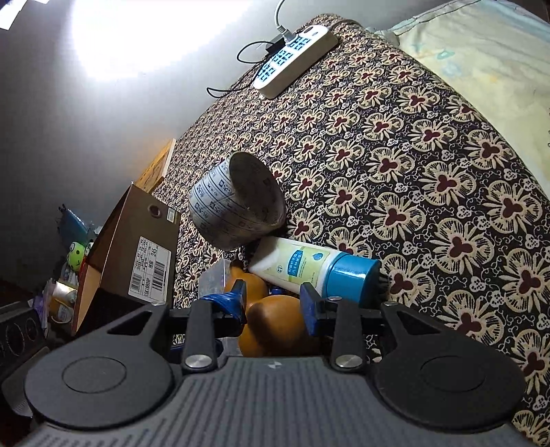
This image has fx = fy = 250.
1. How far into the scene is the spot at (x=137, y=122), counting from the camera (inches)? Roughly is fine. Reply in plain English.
The z-distance from the camera to the spot at (x=137, y=122) is 28 inches.
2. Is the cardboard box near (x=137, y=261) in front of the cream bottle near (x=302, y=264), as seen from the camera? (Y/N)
N
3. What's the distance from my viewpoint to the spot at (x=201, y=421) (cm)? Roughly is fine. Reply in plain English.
Relative to the camera, the spot at (x=201, y=421) sits at a depth of 4 centimetres.
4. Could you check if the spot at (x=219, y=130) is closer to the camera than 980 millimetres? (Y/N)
Y
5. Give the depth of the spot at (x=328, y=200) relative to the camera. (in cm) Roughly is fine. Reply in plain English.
The estimated depth of the spot at (x=328, y=200) from the camera is 25 centimetres.
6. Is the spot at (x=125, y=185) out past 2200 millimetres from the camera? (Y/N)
N
